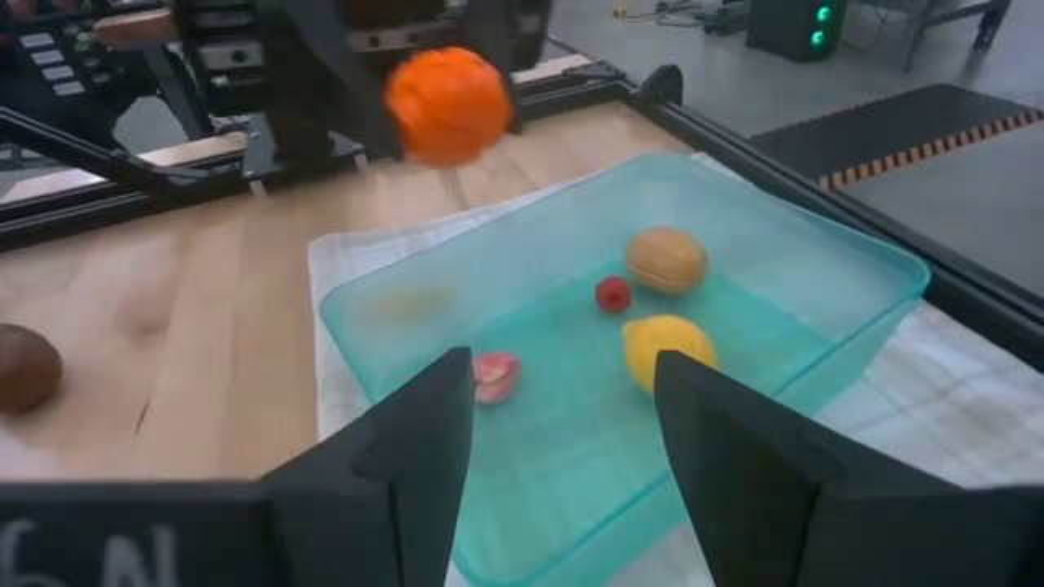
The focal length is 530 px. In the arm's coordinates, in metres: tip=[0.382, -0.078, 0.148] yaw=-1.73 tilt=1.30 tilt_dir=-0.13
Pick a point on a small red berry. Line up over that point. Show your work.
Small red berry: at (612, 294)
Going straight down, the gripper lands: below the picture
Gap right in the picture ≈ 0.033 m
Gap up in the picture ≈ 0.194 m
Picture right, in the arm's axes = (cos(yaw), sin(yaw)) = (cos(-1.73), sin(-1.73)) = (-0.159, -0.987)
Picture up, in the arm's axes = (-sin(yaw), cos(yaw)) = (0.987, -0.159)
Move = gap right · picture right + gap up · picture up = 0.033 · (-0.159, -0.987) + 0.194 · (0.987, -0.159) = (0.186, -0.063) m
New position = tip + move = (0.382, -0.078) + (0.186, -0.063) = (0.568, -0.141) m
Length of the move = √(0.186² + (-0.063)²) = 0.196 m
Lined up before moving (within 0.02 m)? 0.196 ≥ 0.02, so no
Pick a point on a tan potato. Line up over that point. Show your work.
Tan potato: at (667, 258)
Going straight down, the gripper lands: below the picture
Gap right in the picture ≈ 0.069 m
Gap up in the picture ≈ 0.201 m
Picture right, in the arm's axes = (cos(yaw), sin(yaw)) = (cos(-1.73), sin(-1.73)) = (-0.159, -0.987)
Picture up, in the arm's axes = (-sin(yaw), cos(yaw)) = (0.987, -0.159)
Move = gap right · picture right + gap up · picture up = 0.069 · (-0.159, -0.987) + 0.201 · (0.987, -0.159) = (0.187, -0.100) m
New position = tip + move = (0.382, -0.078) + (0.187, -0.100) = (0.569, -0.178) m
Length of the move = √(0.187² + (-0.100)²) = 0.212 m
Lined up before moving (within 0.02 m)? 0.212 ≥ 0.02, so no
